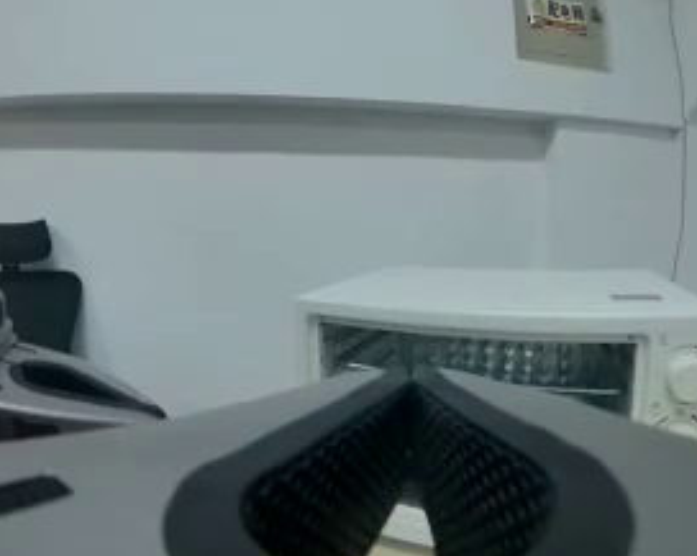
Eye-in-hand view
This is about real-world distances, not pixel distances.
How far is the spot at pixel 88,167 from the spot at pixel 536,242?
The distance separating the spot at pixel 88,167 and the spot at pixel 536,242 is roughly 1.71 m.
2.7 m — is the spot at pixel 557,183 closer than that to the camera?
Yes
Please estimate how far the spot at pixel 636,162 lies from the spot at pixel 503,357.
The spot at pixel 636,162 and the spot at pixel 503,357 are 1.31 m apart.
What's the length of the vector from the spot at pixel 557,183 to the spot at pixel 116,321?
Taking depth into account, the spot at pixel 557,183 and the spot at pixel 116,321 are 1.71 m apart.
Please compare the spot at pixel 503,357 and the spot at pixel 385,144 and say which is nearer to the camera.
Of the spot at pixel 503,357 and the spot at pixel 385,144, the lower depth value goes to the spot at pixel 503,357.
